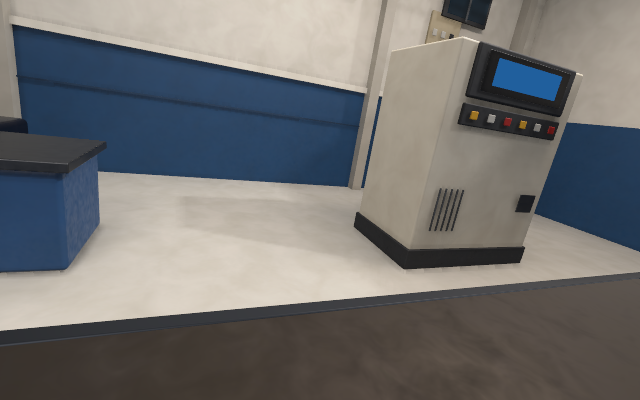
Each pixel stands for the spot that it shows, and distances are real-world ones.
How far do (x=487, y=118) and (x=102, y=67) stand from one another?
411.0 centimetres

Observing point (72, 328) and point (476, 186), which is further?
point (476, 186)

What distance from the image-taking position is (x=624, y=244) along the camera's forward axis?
14.474 feet

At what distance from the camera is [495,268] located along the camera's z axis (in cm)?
294.5

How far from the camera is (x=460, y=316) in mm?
536

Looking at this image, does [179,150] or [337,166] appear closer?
[179,150]

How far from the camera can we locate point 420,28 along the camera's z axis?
192.05 inches

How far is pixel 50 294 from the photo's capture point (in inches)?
66.01

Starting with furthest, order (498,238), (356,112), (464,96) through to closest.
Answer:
(356,112) → (498,238) → (464,96)

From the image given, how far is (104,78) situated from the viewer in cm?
367.3

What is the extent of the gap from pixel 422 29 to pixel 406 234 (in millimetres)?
3829

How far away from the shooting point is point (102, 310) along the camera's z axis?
5.324 ft

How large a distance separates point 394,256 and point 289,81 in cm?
295.8

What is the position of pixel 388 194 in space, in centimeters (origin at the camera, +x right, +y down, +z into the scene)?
(63.2, -5.1, 288.6)

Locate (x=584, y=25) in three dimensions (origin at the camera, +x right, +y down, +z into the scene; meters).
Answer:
(4.212, -2.779, 4.983)

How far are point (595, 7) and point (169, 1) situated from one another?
20.303 feet

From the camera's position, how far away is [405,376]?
0.390m

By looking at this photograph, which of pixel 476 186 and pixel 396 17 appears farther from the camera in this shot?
pixel 396 17

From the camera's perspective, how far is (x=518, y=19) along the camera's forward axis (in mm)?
5452

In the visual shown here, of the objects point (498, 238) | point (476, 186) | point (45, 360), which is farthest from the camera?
point (498, 238)

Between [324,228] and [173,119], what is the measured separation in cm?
249.7

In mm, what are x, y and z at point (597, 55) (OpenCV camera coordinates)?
(4262, -2219, 4806)

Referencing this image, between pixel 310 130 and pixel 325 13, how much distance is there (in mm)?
1594
